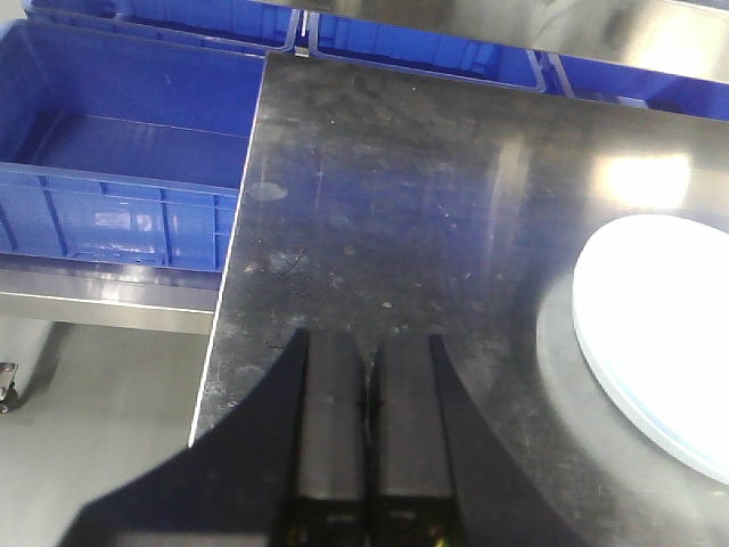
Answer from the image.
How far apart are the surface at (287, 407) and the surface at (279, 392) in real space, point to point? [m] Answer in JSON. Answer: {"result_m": 0.005}
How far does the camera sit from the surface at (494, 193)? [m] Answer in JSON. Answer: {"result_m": 0.413}
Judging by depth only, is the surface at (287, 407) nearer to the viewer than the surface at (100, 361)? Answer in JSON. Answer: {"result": true}
